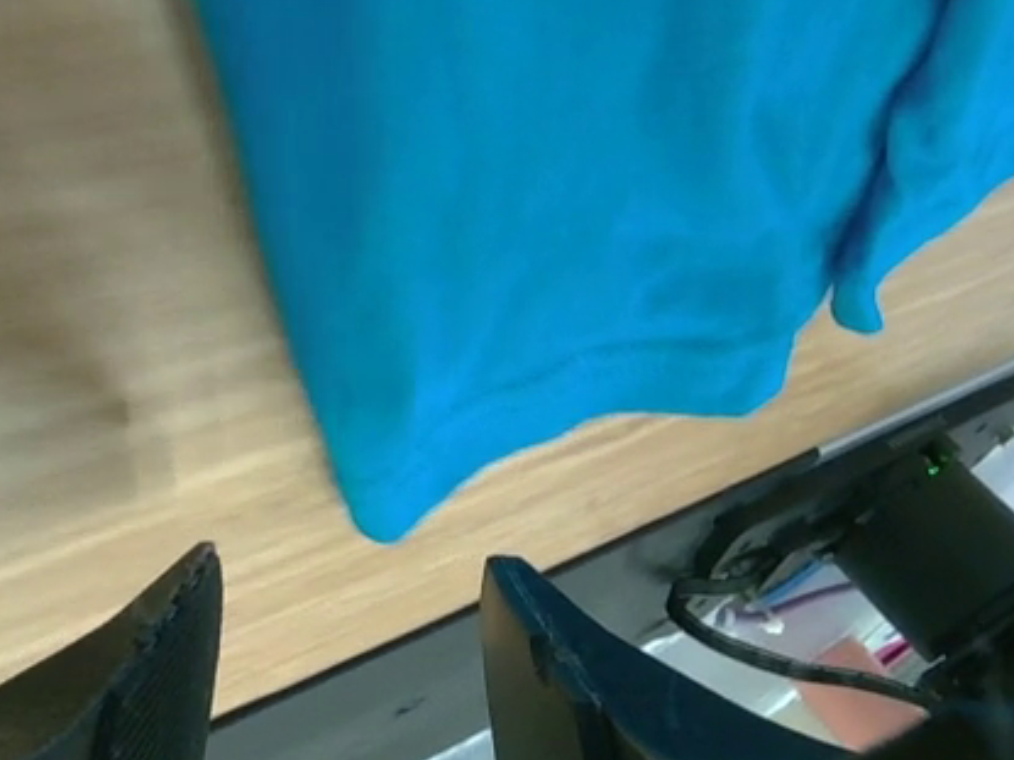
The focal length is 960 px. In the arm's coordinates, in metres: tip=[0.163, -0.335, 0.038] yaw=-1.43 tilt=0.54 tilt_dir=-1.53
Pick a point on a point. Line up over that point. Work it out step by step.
Point: at (572, 157)
Where the gripper would land: (270, 441)
Gap right in the image ~ 0.051 m
Gap up in the image ~ 0.042 m
Image right, in the arm's axes = (cos(yaw), sin(yaw)) = (cos(-1.43), sin(-1.43)) = (0.140, -0.990)
Image up, in the arm's axes = (-sin(yaw), cos(yaw)) = (0.990, 0.140)
Move = gap right * image right + gap up * image up = 0.051 * (0.140, -0.990) + 0.042 * (0.990, 0.140) = (0.049, -0.045) m
New position = tip + move = (0.163, -0.335) + (0.049, -0.045) = (0.212, -0.380) m
Length of the move = sqrt(0.049**2 + (-0.045)**2) = 0.067 m
Already lined up (within 0.02 m)? 0.067 >= 0.02, so no
